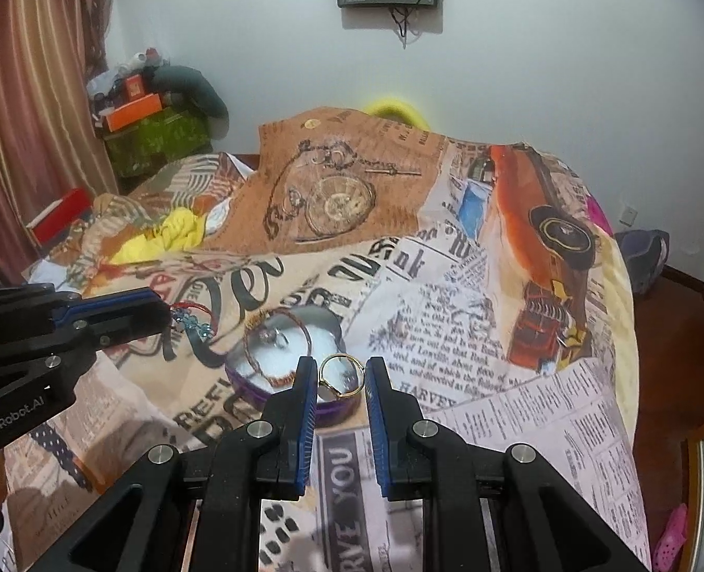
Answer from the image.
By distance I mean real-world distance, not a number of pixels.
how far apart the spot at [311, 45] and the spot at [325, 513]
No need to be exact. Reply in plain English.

Looks like 1531 mm.

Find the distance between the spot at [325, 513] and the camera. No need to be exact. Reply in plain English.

Looks like 168 mm.

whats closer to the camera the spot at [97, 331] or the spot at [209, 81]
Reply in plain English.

Going with the spot at [97, 331].

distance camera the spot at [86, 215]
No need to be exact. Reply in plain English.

Maybe 779 mm.

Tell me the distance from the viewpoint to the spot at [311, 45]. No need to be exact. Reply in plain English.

It's about 1110 mm away.

